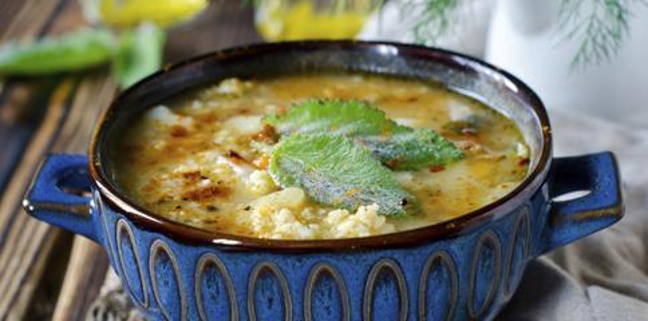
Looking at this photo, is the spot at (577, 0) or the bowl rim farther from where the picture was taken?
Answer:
spot at (577, 0)
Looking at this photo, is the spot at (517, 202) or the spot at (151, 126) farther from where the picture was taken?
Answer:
spot at (151, 126)
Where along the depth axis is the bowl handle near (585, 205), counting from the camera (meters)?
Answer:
0.539
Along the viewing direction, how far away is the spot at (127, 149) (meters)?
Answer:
0.578
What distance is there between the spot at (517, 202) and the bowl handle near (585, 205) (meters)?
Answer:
0.040
